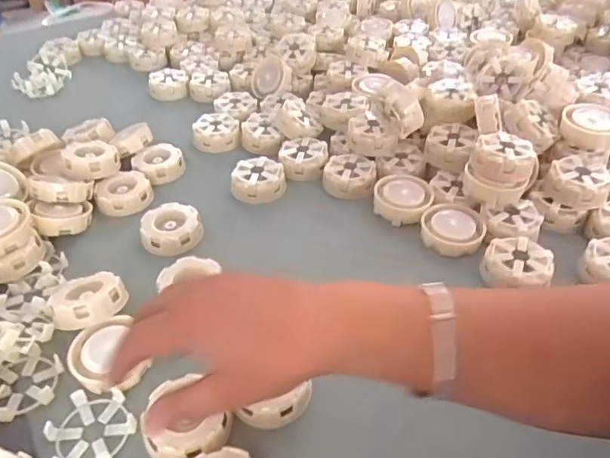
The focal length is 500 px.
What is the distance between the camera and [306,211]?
56.4cm

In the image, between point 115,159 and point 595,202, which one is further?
point 115,159

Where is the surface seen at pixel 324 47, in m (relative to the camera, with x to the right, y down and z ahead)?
(0.030, -0.288, 0.785)

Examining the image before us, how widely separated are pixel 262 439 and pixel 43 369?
7.36 inches

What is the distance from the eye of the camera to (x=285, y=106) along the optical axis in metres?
0.619

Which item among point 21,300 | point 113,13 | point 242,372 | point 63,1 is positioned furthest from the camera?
point 63,1

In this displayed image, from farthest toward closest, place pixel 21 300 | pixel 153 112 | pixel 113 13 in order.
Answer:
pixel 113 13
pixel 153 112
pixel 21 300

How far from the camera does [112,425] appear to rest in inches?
14.45

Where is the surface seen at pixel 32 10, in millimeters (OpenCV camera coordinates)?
(-1247, -1001, 2271)

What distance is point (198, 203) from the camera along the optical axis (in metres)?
0.580

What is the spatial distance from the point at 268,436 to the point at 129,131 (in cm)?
40.3

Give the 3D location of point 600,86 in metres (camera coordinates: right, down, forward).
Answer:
(0.343, -0.165, 0.575)

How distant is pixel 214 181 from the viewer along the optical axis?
0.592m

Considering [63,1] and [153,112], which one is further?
[63,1]

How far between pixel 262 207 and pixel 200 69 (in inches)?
11.61

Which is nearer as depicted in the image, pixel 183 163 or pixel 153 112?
pixel 183 163

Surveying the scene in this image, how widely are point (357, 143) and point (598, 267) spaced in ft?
0.912

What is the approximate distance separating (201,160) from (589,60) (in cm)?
59.6

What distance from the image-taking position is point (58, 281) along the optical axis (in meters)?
0.460

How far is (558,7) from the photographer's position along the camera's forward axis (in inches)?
32.78

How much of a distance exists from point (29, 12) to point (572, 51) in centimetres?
238.0

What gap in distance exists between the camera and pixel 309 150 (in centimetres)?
59.6

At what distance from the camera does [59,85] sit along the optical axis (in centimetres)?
72.7
